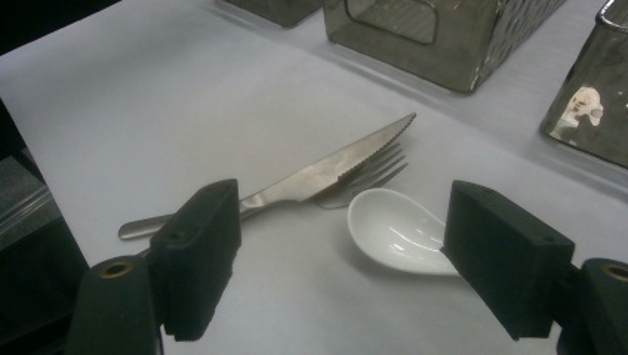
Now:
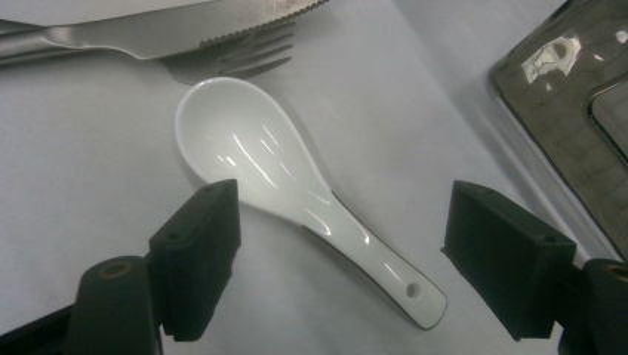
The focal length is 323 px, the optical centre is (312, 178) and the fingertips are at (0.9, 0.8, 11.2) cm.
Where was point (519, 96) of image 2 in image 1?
[574, 137]
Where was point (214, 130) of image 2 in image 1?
[375, 227]
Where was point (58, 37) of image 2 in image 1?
[252, 202]
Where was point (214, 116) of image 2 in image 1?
[371, 216]
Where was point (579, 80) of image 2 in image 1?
[614, 109]
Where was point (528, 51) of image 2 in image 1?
[561, 107]
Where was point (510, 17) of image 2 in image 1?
[530, 95]
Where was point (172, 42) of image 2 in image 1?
[318, 184]
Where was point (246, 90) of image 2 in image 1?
[384, 194]
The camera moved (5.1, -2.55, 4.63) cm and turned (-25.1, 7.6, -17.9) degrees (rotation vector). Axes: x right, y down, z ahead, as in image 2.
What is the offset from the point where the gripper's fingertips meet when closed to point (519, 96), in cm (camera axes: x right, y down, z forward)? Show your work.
Match in image 1: (574, 137)
Lens distortion: small
Without the rotation = (574, 137) rotated by (25.1, -7.6, 17.9) degrees = (553, 73)
Disparity in x = 553 − 519 = 34 px
Pixels from centre = 553 − 312 = 241 px
Depth = (focal length × move right − pixels from centre × move ahead) / disparity = (323 × 5.1 − 241 × 4.63) / 34 = (1647.3 − 1115.83) / 34 = 531.47 / 34 = 15.6 cm
Right of the camera = (x − centre x) × depth / focal length = (519 − 312) × 15.6 / 323 = 10.0 cm
Down from the camera = (y − centre y) × depth / focal length = (96 − 178) × 15.6 / 323 = -4.0 cm
Offset = (right, down, depth) − fingertips = (10.0, -4.0, 15.6) − (0.9, 0.8, 11.2) = (9.1, -4.8, 4.4) cm
Between the fingers? no
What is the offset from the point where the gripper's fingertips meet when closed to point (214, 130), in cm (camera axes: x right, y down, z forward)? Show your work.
Match in image 1: (375, 227)
Lens distortion: small
Without the rotation = (375, 227) rotated by (25.1, -7.6, 17.9) degrees = (337, 96)
Disparity in x = 337 − 214 = 123 px
Pixels from centre = 337 − 312 = 25 px
Depth = (focal length × move right − pixels from centre × move ahead) / disparity = (323 × 5.1 − 25 × 4.63) / 123 = (1647.3 − 115.75) / 123 = 1531.55 / 123 = 12.5 cm
Right of the camera = (x − centre x) × depth / focal length = (214 − 312) × 12.5 / 323 = -3.8 cm
Down from the camera = (y − centre y) × depth / focal length = (130 − 178) × 12.5 / 323 = -1.9 cm
Offset = (right, down, depth) − fingertips = (-3.8, -1.9, 12.5) − (0.9, 0.8, 11.2) = (-4.7, -2.7, 1.3) cm
Between the fingers? no
